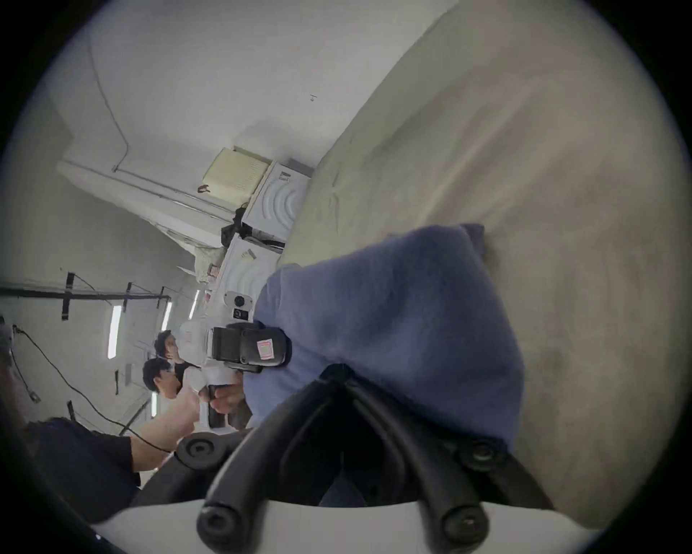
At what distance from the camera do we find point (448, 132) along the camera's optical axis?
11.7 centimetres

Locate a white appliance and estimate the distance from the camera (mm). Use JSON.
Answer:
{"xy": [277, 202], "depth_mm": 1318}

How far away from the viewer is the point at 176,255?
403.6 centimetres

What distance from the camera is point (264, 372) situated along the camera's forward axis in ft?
0.594

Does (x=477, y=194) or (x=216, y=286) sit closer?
(x=477, y=194)

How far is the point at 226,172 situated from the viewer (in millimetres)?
1302

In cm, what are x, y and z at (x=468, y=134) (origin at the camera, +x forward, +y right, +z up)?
(9.8, 8.1, 9.5)

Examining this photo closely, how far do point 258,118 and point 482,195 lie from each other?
1.591 m

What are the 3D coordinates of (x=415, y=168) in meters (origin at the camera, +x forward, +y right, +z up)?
(0.147, 0.057, 0.089)

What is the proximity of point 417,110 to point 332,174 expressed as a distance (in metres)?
0.340

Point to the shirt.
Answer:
[392,318]

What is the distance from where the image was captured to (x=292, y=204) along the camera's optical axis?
1.363 metres

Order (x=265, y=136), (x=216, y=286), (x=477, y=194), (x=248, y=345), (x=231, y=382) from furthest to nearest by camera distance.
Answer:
(x=265, y=136) > (x=216, y=286) > (x=231, y=382) > (x=248, y=345) > (x=477, y=194)

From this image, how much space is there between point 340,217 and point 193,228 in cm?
233.4

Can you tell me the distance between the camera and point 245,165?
4.510 ft

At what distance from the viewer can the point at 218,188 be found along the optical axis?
1314mm

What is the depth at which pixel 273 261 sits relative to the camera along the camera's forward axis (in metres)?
1.268

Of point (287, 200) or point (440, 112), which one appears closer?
point (440, 112)

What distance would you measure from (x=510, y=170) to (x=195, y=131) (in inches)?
85.63
